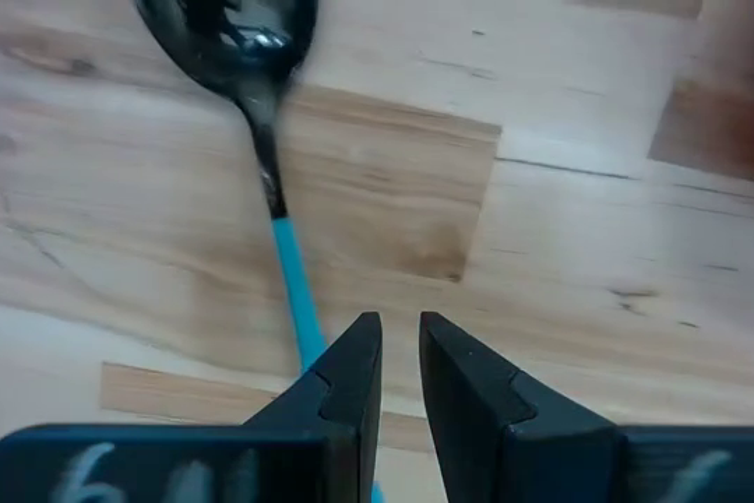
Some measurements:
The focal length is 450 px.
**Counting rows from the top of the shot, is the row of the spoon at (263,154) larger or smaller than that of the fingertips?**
The row number is smaller for the spoon at (263,154).

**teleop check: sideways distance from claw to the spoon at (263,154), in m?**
The lateral move that lines the hand up with the spoon at (263,154) is 0.036 metres left.

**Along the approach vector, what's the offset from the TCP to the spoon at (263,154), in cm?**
Along where the gripper points, the separation between its tips and the spoon at (263,154) is 2.1 centimetres.

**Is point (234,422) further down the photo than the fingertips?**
Yes.

